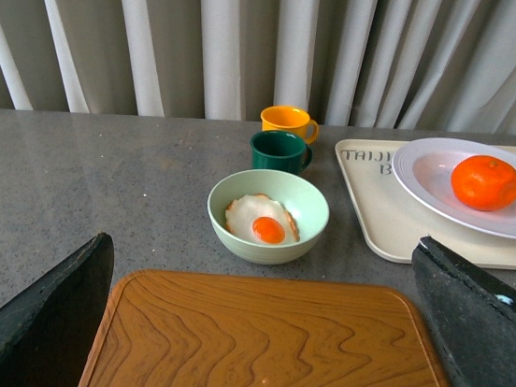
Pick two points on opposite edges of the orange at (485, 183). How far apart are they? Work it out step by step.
Actual span ≈ 6.7 cm
Endpoints: (477, 209), (494, 157)
Apparent span = sqrt((494 - 477)^2 + (209 - 157)^2) = 55 px
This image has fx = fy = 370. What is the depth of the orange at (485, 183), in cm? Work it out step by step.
Depth = focal length * actual span / apparent span = 370 * 6.7 / 55 = 45.1 cm
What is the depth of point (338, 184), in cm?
52.5
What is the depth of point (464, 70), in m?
0.636
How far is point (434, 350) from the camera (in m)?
0.307
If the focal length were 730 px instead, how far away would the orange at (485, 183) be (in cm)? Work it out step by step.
Depth = focal length * actual span / apparent span = 730 * 6.7 / 55 = 88.9 cm
